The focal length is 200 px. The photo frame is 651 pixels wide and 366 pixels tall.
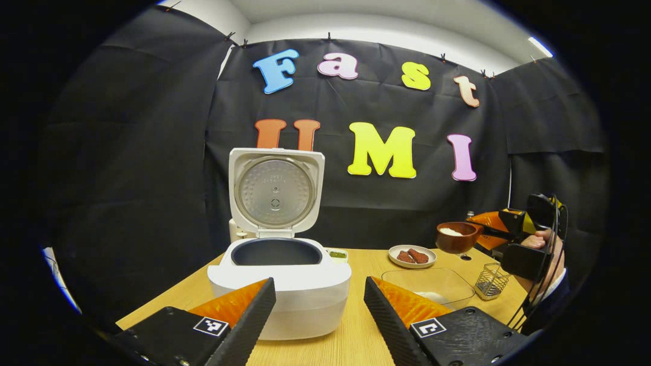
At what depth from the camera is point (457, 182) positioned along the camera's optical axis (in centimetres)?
79.4

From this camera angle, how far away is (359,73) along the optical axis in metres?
0.849

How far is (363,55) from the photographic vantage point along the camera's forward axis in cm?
85.1

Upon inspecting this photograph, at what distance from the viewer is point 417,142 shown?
32.73 inches

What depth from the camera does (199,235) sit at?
0.724m

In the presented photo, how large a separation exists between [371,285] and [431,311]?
0.184 feet

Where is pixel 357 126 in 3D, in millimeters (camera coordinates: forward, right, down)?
(854, 144, -299)

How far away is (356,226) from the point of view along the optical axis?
0.832 m

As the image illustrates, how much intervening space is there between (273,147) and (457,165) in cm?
87.7

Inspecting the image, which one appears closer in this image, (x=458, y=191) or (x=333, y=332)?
(x=333, y=332)

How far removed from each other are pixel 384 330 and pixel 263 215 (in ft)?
1.320

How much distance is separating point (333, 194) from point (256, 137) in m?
0.461

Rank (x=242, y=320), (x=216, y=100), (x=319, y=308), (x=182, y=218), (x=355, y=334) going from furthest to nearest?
1. (x=216, y=100)
2. (x=182, y=218)
3. (x=355, y=334)
4. (x=319, y=308)
5. (x=242, y=320)

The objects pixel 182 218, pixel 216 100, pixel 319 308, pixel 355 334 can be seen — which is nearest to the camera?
pixel 319 308

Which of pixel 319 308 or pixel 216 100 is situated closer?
pixel 319 308

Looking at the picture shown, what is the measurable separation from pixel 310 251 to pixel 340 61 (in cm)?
102.8

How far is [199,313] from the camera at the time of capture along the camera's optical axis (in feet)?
0.219

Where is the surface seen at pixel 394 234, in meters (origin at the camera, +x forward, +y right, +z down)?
(0.828, 0.319, 0.266)

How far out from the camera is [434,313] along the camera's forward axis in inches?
2.80

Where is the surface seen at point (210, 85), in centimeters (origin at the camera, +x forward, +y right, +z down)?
(73.6, -58.0, -57.6)

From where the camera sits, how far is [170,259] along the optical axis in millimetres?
559

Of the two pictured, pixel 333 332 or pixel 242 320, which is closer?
pixel 242 320

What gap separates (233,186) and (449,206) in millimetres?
918
